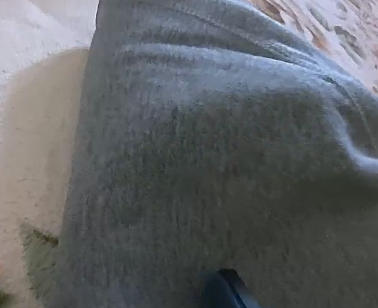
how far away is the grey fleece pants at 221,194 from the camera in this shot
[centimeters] 12.1
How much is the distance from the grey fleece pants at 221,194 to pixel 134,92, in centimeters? 5.0
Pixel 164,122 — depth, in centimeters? 12.4
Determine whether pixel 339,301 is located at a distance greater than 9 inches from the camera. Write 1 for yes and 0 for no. 0
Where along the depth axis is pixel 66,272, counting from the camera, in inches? 3.9
